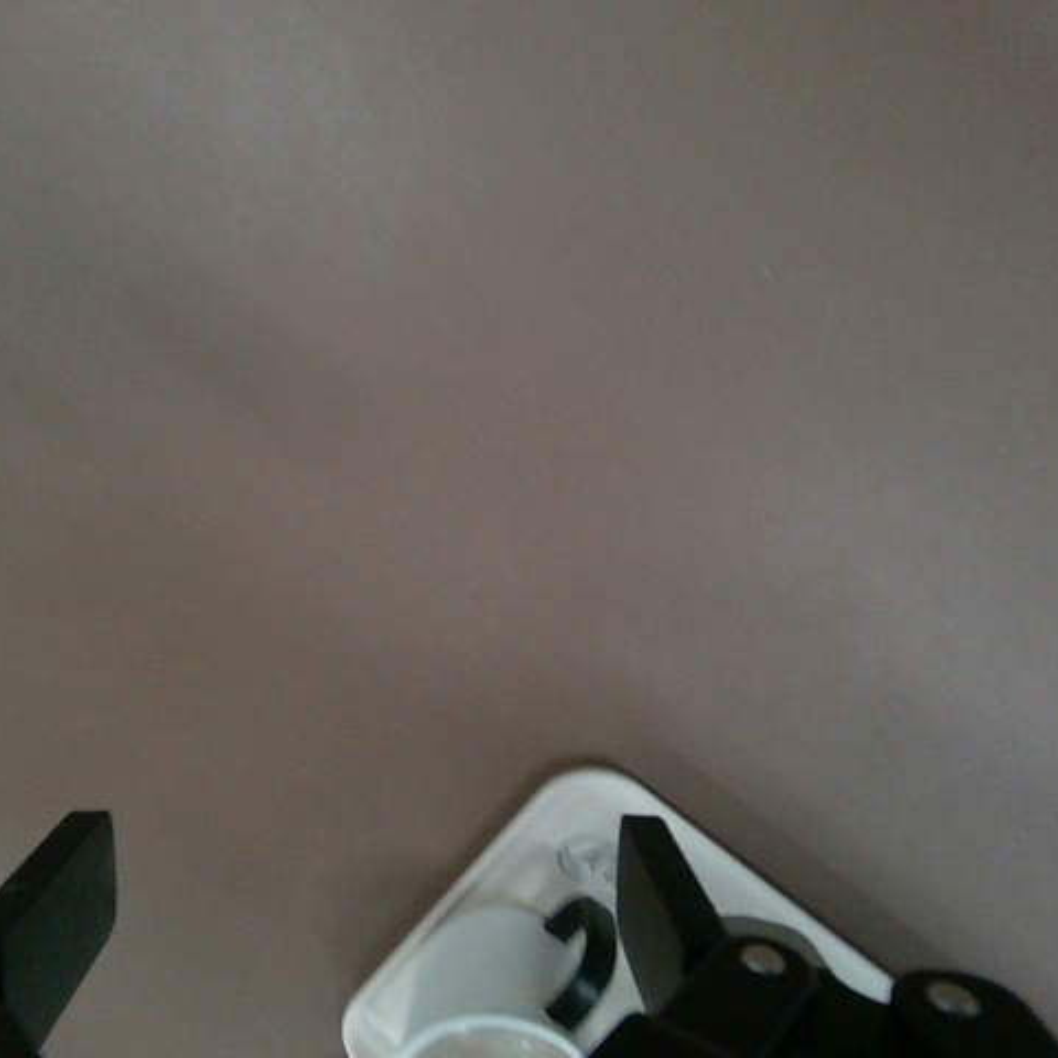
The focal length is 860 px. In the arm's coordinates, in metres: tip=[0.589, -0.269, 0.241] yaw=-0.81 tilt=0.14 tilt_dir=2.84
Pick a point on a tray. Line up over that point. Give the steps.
Tray: at (589, 814)
Spot straight below the gripper: (460, 589)
Gap right in the picture ≈ 0.061 m
Gap up in the picture ≈ -0.111 m
Picture right, in the arm's axes = (cos(yaw), sin(yaw)) = (cos(-0.81), sin(-0.81)) = (0.689, -0.724)
Picture up, in the arm's axes = (-sin(yaw), cos(yaw)) = (0.724, 0.689)
Move = gap right × picture right + gap up × picture up = 0.061 × (0.689, -0.724) + (-0.111) × (0.724, 0.689) = (-0.038, -0.121) m
Target = tip + move = (0.589, -0.269) + (-0.038, -0.121) = (0.551, -0.390) m
Distance to move = √((-0.038)² + (-0.121)²) = 0.127 m
Lined up before moving (within 0.02 m)? 0.127 ≥ 0.02, so no
